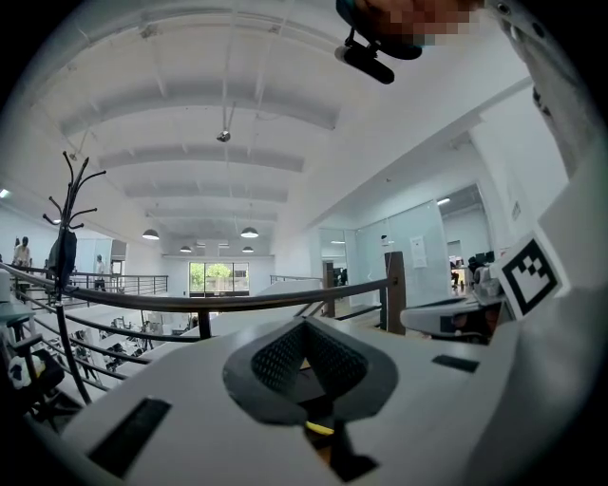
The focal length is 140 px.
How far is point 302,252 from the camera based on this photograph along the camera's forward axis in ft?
14.618

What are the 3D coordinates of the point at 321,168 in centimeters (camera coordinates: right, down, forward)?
(34.3, -157.8, 280.4)

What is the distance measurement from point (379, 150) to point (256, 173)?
11.301 ft

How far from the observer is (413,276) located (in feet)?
9.706

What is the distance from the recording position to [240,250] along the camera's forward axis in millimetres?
6782

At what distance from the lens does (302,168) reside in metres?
3.702

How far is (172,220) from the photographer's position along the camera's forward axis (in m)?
4.996

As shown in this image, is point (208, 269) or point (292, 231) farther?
point (208, 269)

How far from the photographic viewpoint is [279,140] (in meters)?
2.839

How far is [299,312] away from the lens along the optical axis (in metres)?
2.563

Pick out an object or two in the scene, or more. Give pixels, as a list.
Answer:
- coat stand (66, 223)

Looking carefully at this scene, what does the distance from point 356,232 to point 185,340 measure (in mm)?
5006

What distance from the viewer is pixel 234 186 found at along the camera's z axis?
4286 mm

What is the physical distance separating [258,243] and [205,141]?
16.948 ft

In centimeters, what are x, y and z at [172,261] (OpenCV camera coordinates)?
(-721.4, 98.8, 613.1)

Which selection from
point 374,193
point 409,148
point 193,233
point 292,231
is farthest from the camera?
point 193,233

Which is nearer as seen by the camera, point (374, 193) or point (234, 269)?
point (374, 193)

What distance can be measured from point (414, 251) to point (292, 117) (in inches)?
151.38
